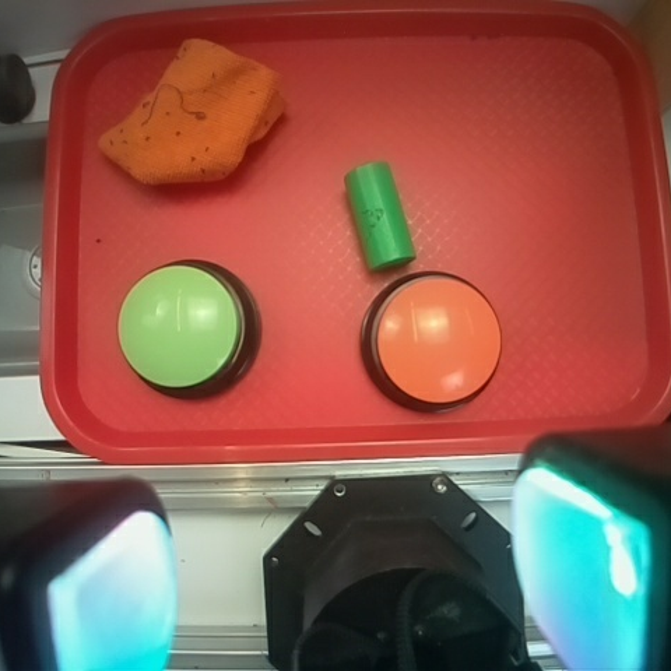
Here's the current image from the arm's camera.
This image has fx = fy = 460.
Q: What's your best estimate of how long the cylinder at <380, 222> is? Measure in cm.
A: 6.4 centimetres
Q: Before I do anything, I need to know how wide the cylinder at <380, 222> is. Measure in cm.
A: 3.0 centimetres
